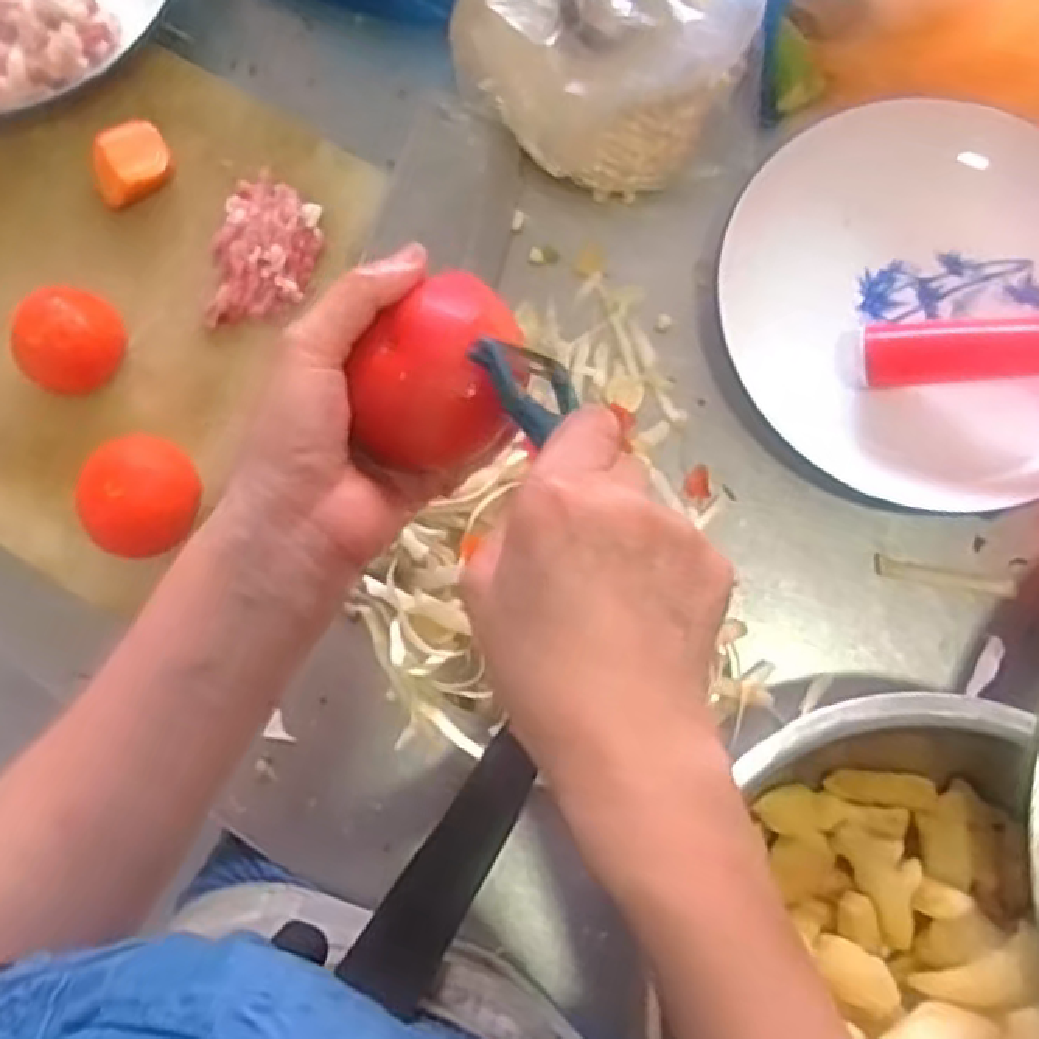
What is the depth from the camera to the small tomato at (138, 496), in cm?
54.5
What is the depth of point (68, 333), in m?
0.541
